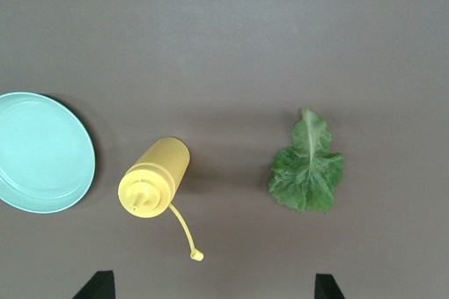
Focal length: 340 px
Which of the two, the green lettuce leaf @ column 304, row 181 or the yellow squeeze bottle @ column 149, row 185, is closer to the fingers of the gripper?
yellow squeeze bottle
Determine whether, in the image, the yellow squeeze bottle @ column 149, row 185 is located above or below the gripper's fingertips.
above
